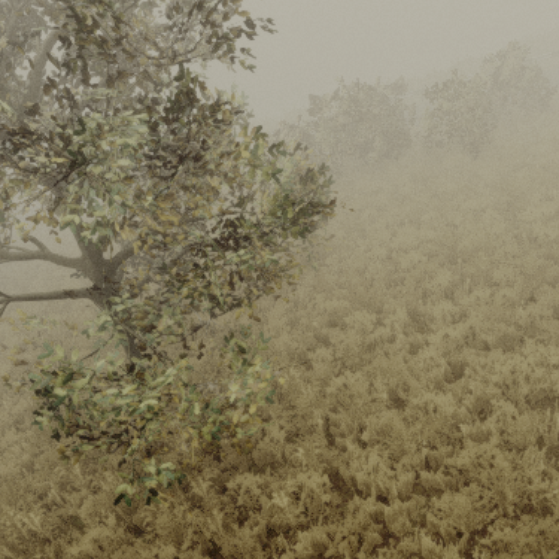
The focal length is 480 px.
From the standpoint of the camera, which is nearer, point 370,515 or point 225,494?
point 370,515

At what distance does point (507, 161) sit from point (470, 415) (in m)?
11.9

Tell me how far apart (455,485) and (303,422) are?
2316 mm

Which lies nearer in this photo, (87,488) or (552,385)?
(552,385)

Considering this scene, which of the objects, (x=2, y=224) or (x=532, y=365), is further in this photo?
(x=2, y=224)

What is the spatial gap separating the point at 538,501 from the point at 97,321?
619 centimetres

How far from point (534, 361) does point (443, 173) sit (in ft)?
36.9

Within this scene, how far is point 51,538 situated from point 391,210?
1137 cm

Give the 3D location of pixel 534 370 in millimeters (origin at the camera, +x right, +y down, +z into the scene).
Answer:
(3561, 1287, 6455)

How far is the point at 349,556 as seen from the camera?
490 cm

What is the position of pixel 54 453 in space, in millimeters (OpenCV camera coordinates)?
(-3755, 2946, 7835)

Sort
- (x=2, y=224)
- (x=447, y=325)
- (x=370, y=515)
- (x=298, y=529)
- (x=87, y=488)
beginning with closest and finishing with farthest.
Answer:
(x=370, y=515), (x=298, y=529), (x=87, y=488), (x=447, y=325), (x=2, y=224)

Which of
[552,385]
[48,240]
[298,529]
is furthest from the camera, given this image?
[48,240]

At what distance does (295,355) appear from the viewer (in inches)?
334

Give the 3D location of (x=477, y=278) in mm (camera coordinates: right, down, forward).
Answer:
(3989, 9, 9500)

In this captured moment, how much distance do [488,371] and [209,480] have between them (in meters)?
4.45

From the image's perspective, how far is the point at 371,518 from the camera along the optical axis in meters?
5.29

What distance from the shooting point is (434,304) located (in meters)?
9.32

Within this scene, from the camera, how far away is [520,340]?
7.64 metres

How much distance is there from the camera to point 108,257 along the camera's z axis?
19660 millimetres

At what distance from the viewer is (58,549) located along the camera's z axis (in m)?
5.89

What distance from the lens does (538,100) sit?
64.7 ft

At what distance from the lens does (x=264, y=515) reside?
561 cm
